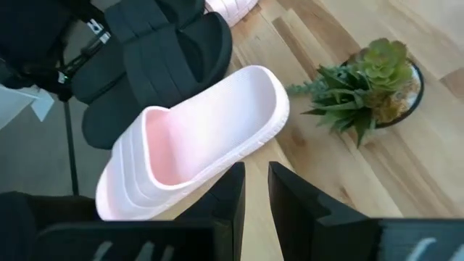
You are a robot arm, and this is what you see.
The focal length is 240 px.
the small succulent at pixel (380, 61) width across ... 54 mm
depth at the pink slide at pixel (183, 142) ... 255 mm
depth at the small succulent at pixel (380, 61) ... 277 mm
